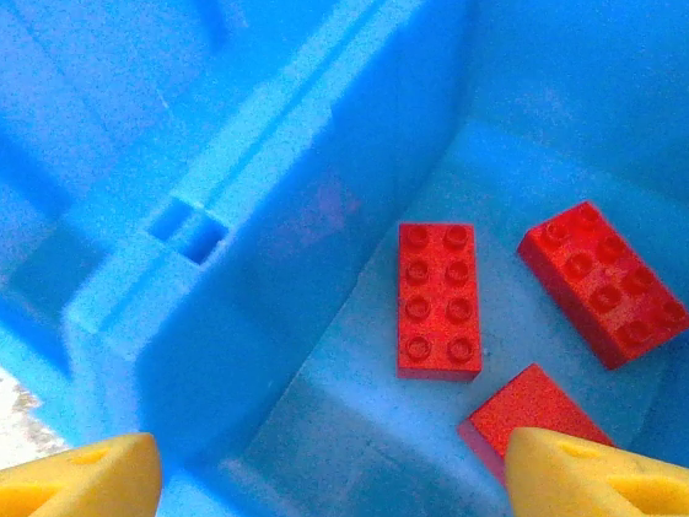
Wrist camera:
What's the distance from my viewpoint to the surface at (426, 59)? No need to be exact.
I'd estimate 17 centimeters.
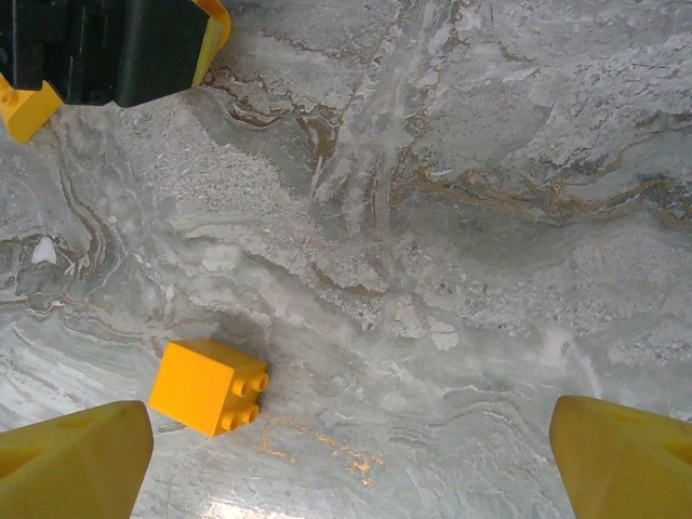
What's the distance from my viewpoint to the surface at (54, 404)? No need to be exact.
I'd estimate 25 centimeters.
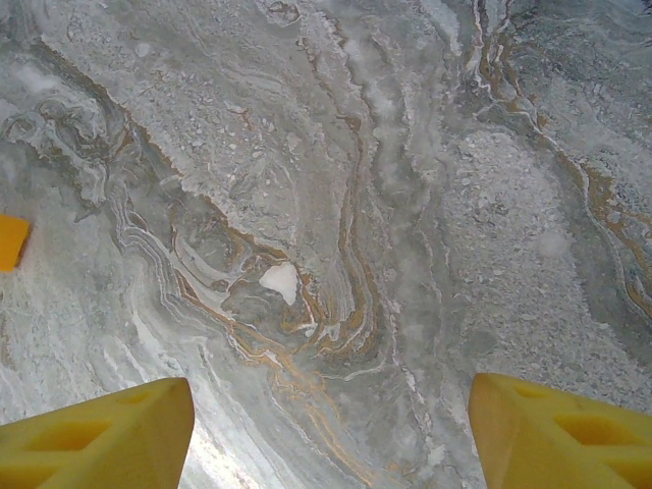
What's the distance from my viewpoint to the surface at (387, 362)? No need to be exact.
I'd estimate 18 centimeters.
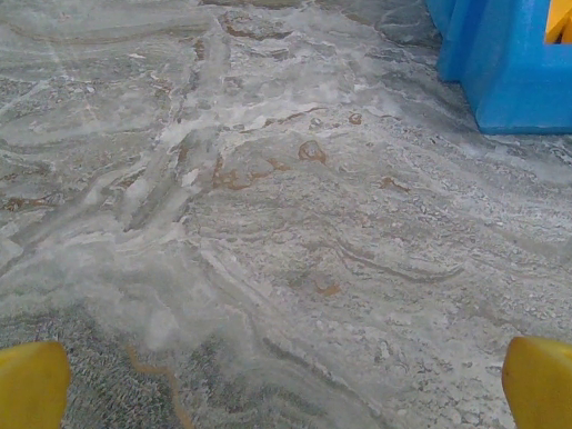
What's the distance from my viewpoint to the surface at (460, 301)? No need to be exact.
I'd estimate 17 centimeters.
